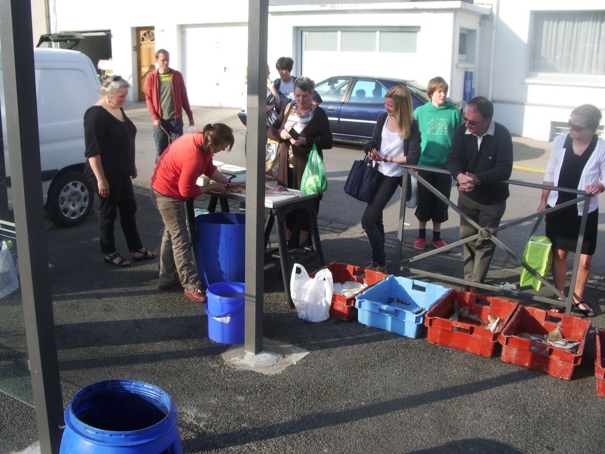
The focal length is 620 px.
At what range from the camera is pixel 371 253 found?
7.02m

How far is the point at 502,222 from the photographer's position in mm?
8484

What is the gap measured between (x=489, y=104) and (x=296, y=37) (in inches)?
578

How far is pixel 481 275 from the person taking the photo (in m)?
5.71

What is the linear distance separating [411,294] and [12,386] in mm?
3355

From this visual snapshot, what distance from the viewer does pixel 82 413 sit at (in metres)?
2.89

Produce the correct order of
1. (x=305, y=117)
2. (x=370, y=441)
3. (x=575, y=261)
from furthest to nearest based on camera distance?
(x=305, y=117)
(x=575, y=261)
(x=370, y=441)

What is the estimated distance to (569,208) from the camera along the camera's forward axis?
5348mm

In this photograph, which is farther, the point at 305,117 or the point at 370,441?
the point at 305,117

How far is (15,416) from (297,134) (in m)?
3.53

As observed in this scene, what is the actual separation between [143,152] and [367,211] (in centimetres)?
783

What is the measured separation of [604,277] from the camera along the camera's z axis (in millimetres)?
6375

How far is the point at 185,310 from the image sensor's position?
18.0 feet

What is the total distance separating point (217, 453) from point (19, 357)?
4.03ft

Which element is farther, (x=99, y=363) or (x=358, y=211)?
(x=358, y=211)

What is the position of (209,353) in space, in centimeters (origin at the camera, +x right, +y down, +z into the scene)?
(-71, 97, 473)

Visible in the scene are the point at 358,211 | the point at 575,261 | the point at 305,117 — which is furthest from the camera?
the point at 358,211

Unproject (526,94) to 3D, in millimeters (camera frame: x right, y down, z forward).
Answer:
(5961, -3537, 16469)

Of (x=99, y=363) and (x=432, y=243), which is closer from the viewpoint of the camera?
(x=99, y=363)

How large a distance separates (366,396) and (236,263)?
192cm

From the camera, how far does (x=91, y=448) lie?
2.59 m

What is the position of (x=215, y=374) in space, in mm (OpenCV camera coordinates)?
(-625, 1055, 4418)

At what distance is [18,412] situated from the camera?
12.9 feet
